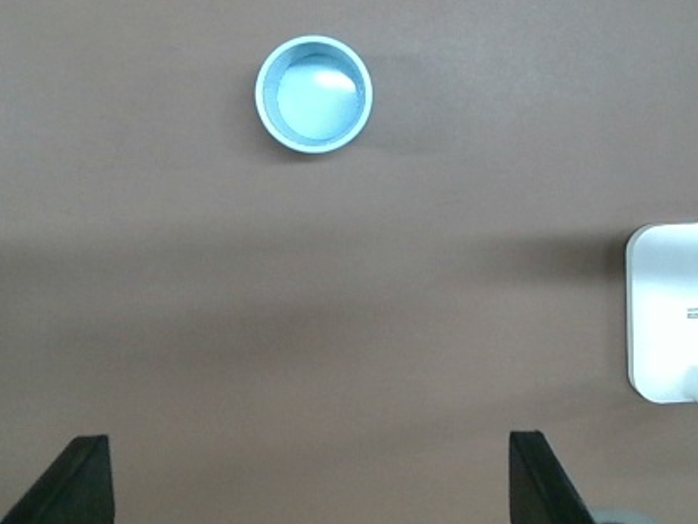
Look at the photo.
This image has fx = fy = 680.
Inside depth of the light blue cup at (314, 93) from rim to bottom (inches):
3.3
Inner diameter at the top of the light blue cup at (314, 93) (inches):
3.3
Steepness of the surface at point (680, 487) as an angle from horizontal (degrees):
0
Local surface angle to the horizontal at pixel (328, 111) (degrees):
3
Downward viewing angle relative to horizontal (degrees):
79
